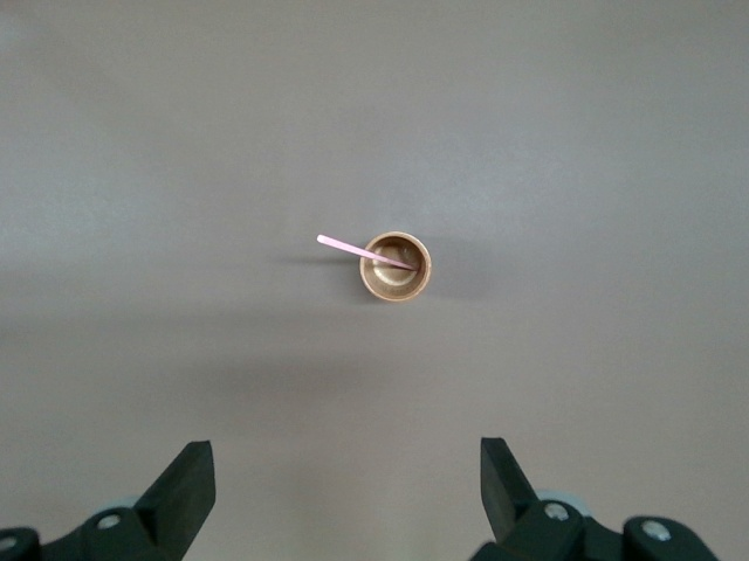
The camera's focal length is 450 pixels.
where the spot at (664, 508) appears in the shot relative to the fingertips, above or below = Below.
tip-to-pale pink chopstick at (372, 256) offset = 0.3 inches right, 1.8 inches up, 15.6 inches forward.
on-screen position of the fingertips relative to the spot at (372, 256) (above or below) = Below.
